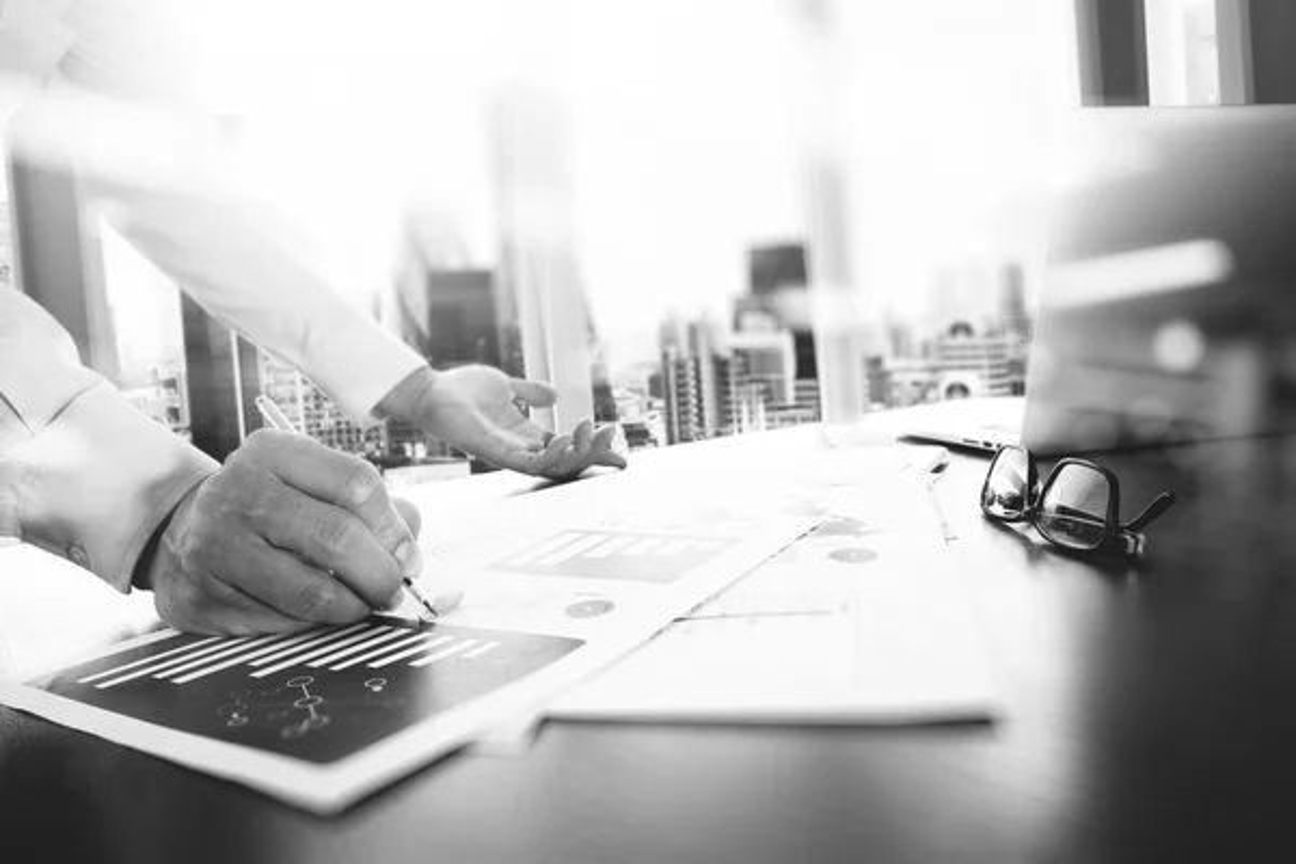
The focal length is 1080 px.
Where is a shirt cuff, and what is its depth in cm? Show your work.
Pixel: (102, 482)
Endpoints: (42, 547), (160, 424)
Apparent size = √((160 - 42)² + (547 - 424)²) = 170 px
True size ≈ 10.3 cm
Depth = focal length · true size / apparent size = 1080 · 10.3 / 170 = 65.4 cm
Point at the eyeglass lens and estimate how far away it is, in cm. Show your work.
Pixel: (1074, 506)
Endpoints: (1065, 545), (1085, 465)
Apparent size = √((1085 - 1065)² + (545 - 465)²) = 82 px
True size ≈ 5.1 cm
Depth = focal length · true size / apparent size = 1080 · 5.1 / 82 = 67.2 cm
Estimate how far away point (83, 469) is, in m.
0.65
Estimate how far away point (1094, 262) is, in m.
0.88
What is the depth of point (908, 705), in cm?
41.9
